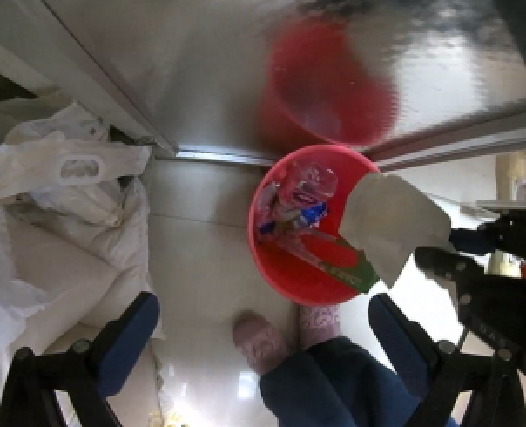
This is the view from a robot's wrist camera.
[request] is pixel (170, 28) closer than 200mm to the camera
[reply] Yes.
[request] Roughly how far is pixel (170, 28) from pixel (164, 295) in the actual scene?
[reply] About 438mm.
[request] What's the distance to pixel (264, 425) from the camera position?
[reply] About 480mm.
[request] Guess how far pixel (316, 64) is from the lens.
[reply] About 133mm.
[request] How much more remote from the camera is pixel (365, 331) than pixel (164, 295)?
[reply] About 72mm.
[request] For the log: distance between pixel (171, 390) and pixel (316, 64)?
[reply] About 625mm.
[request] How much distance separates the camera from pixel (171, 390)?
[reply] About 425mm.
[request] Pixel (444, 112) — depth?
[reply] About 150mm.
